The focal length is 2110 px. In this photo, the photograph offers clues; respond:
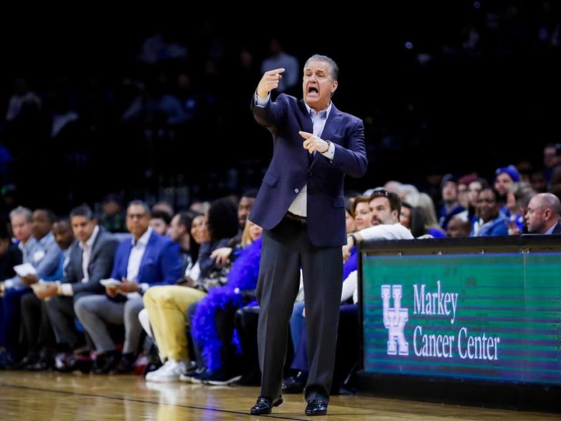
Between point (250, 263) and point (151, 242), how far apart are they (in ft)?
10.8

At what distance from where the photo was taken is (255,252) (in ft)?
56.6

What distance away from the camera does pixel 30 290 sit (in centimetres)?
2274

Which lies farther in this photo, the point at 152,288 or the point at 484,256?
the point at 152,288

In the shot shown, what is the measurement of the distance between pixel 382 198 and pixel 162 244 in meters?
4.69

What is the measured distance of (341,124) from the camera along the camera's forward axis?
12023mm

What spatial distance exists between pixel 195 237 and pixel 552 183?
3.27 m

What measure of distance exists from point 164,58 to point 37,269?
41.6 ft

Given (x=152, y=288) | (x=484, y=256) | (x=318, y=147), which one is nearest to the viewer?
(x=318, y=147)

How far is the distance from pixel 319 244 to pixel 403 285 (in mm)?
2615

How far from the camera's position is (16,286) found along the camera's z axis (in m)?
22.7

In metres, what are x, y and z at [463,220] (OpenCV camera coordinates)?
(1.65, 0.09, 19.06)

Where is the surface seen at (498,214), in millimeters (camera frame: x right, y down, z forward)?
(1967, 36, 19043)

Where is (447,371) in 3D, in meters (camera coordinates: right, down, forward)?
(1.07, 1.03, 13.51)

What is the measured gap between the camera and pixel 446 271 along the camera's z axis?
13.6 m

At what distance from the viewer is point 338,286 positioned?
12.0m

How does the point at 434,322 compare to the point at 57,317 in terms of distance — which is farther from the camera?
the point at 57,317

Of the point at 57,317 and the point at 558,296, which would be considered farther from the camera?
the point at 57,317

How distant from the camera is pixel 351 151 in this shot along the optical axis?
11.5m

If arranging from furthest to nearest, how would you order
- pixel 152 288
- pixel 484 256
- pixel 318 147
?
pixel 152 288 → pixel 484 256 → pixel 318 147

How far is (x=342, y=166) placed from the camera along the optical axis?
11366 millimetres

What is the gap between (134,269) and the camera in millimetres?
20472

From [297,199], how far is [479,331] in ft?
6.36
